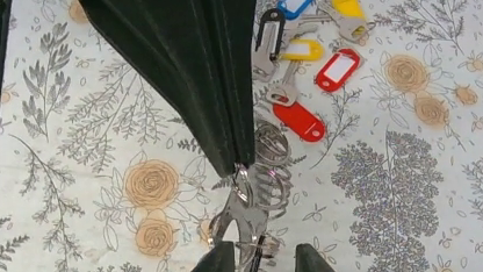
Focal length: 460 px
**Question:** State whether the cloth located at [465, 190] appears to the right or left of the fingertips in the image.
**Answer:** Right

**Question:** Along the horizontal axis, does the red key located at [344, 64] sit right of the gripper?
**Answer:** Yes

**Question:** To place the cloth located at [465, 190] at the red key, would a person move it down or up in the picture?
**Answer:** Up

